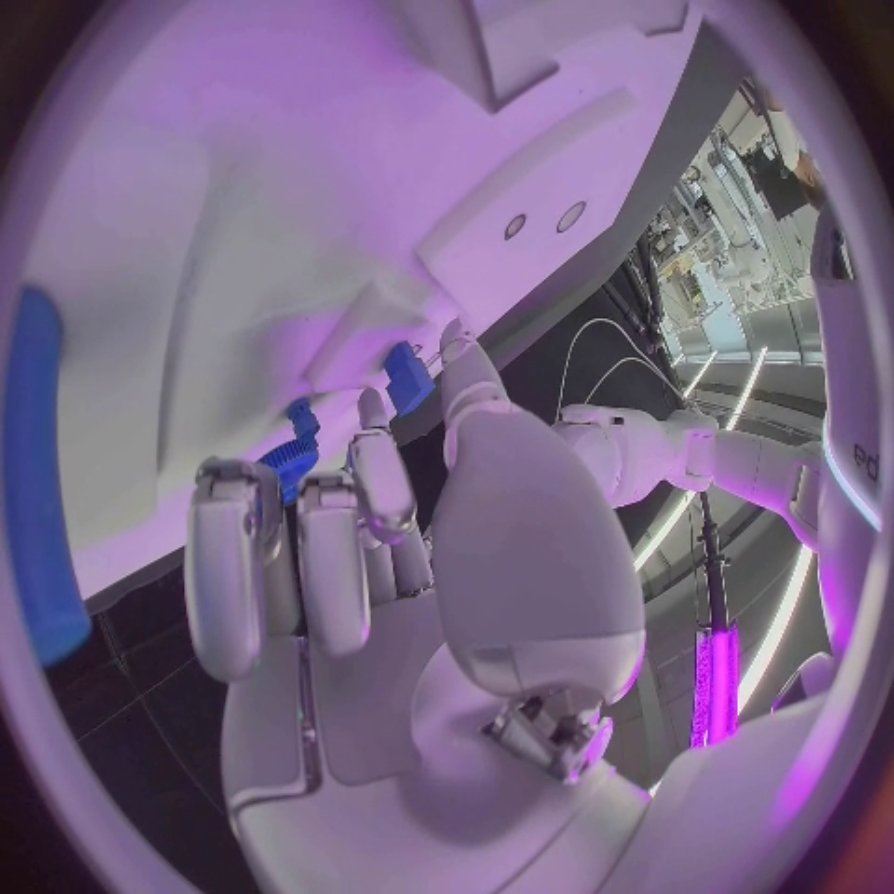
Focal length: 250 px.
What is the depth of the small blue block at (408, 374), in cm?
12.8
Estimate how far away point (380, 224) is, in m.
0.067
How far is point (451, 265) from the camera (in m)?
0.097
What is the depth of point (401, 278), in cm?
9.7
